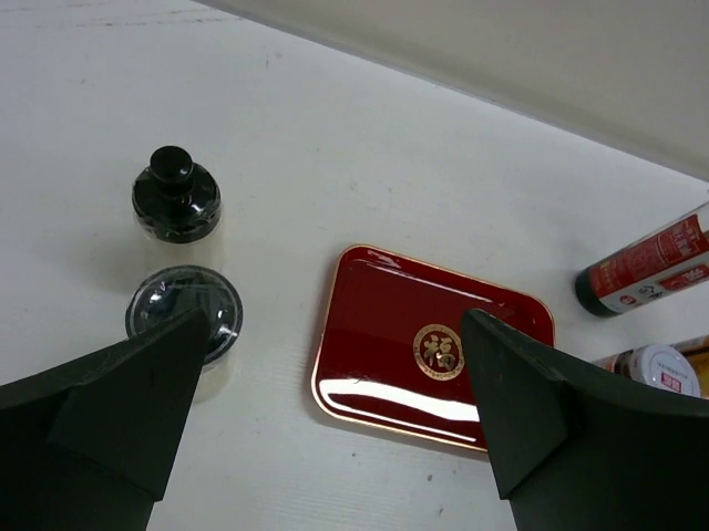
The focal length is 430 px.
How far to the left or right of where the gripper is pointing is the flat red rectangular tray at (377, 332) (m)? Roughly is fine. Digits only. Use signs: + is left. -0.03
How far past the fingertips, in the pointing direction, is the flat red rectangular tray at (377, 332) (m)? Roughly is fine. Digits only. 0.13
